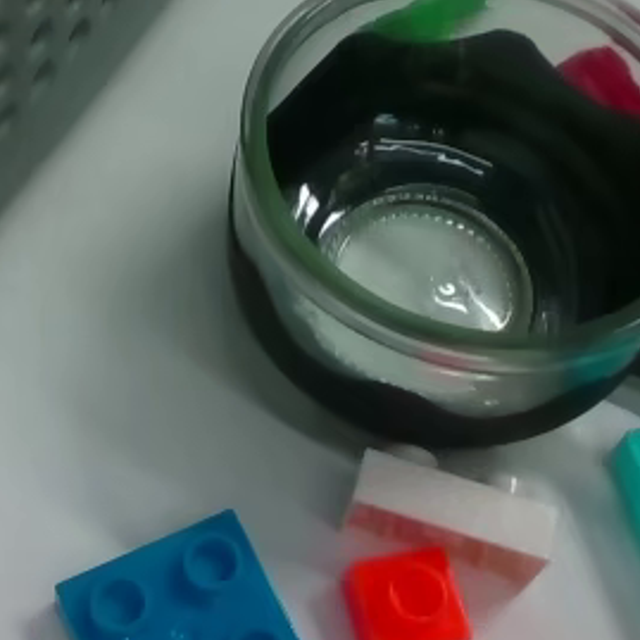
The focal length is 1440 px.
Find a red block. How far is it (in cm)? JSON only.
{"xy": [408, 615], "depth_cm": 22.4}
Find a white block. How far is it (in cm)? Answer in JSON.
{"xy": [412, 503], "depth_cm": 22.9}
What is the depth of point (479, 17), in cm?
24.8
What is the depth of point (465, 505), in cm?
22.9
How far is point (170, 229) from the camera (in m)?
0.263
